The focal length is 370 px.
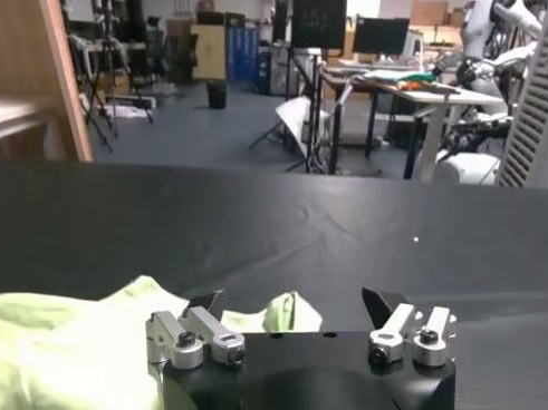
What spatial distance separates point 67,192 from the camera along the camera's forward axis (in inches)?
19.88

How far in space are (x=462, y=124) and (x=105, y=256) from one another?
1.38 metres

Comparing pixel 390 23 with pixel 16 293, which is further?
pixel 390 23

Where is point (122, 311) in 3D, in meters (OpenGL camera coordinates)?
(-0.116, -0.081, -0.279)

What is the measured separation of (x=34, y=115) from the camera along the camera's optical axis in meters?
1.06

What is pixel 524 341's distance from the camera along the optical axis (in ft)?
0.92

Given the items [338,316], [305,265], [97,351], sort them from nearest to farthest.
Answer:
1. [97,351]
2. [338,316]
3. [305,265]

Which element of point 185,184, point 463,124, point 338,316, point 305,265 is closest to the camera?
point 338,316

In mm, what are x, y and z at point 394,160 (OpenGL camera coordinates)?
(1079, 394, -3286)

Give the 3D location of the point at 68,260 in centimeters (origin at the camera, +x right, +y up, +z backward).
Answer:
(-20.3, -5.5, -36.3)

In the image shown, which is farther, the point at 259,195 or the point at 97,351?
the point at 259,195

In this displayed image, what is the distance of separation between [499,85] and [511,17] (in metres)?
0.38

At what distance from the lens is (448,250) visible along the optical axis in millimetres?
400

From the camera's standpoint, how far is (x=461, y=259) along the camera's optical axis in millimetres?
385

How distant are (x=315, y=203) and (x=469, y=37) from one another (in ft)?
8.02

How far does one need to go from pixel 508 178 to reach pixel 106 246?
1.25 m

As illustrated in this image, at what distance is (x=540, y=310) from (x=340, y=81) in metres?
2.00

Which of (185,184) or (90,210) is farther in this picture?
(185,184)

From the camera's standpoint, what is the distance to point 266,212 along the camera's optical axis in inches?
18.38

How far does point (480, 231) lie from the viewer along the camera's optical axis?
0.44 m

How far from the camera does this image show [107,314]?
270 millimetres

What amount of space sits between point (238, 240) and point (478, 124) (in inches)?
50.89

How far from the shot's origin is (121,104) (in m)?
4.57
